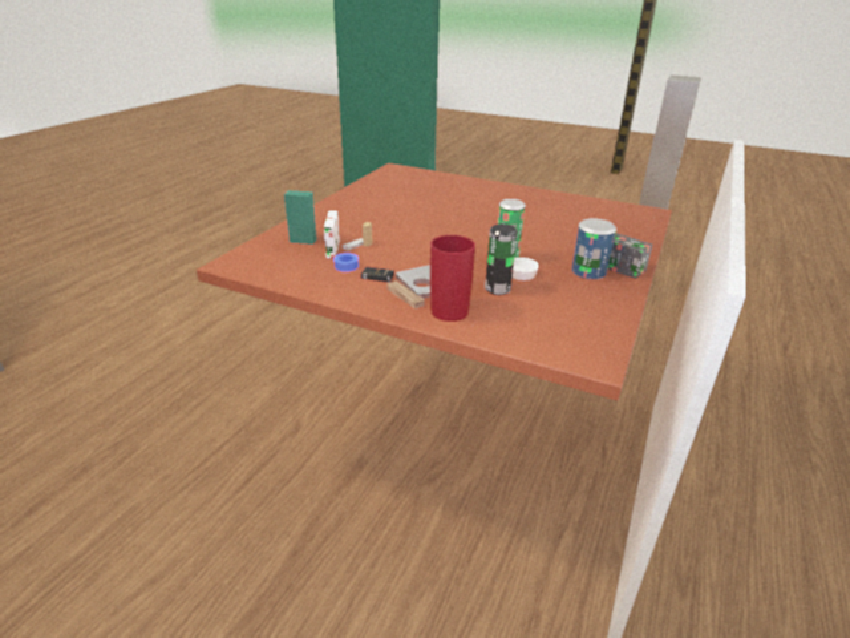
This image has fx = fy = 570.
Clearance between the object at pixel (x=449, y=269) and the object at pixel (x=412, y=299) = 1.5cm
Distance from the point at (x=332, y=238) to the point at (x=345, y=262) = 7.2cm
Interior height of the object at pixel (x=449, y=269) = 13.8cm
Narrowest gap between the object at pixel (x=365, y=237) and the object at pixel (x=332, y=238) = 5.7cm
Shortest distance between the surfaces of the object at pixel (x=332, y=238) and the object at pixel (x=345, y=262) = 2.3cm
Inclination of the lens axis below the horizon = 32 degrees
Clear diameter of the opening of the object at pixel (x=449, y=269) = 7.4cm
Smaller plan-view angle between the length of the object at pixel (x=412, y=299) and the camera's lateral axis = 53 degrees
